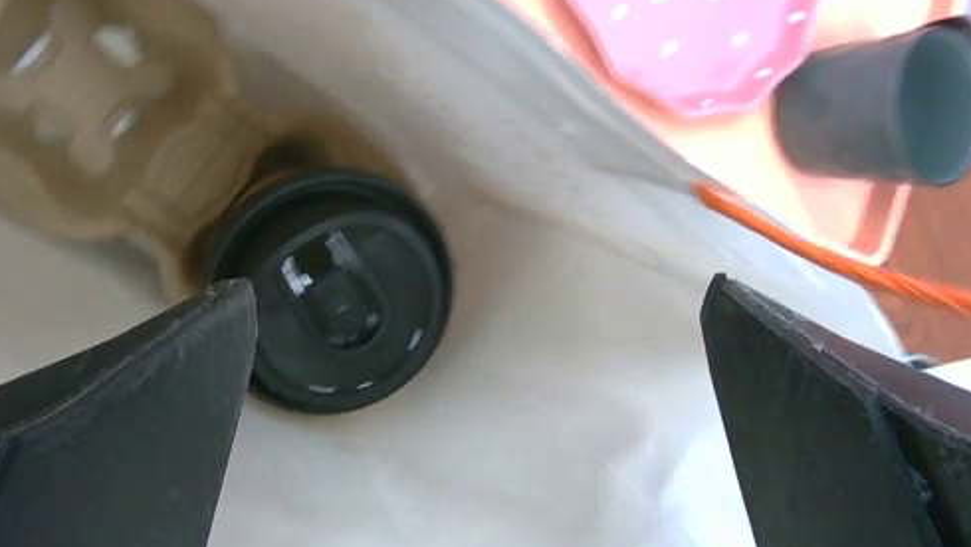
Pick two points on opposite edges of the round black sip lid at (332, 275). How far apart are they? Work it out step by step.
Real span ≈ 8.3 cm
Edge pixels: (289, 177), (384, 395)
Span in pixels = √((384 - 289)² + (395 - 177)²) = 238 px
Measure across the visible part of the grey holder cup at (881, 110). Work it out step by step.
Real span ≈ 8.0 cm
Edge pixels: (872, 43), (891, 180)
Span in pixels = √((891 - 872)² + (180 - 43)²) = 138 px
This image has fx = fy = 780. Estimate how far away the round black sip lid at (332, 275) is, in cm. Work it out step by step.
Distance = focal length × real span / span in pixels = 780 × 8.3 / 238 = 27.2 cm
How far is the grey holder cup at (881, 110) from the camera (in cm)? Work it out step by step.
Distance = focal length × real span / span in pixels = 780 × 8.0 / 138 = 45.2 cm
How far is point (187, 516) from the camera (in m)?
0.115
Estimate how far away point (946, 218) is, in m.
0.617
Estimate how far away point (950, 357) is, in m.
0.624
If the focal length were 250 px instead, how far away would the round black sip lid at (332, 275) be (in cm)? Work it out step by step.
Distance = focal length × real span / span in pixels = 250 × 8.3 / 238 = 8.7 cm
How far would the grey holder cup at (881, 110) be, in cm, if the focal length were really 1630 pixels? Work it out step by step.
Distance = focal length × real span / span in pixels = 1630 × 8.0 / 138 = 94.5 cm
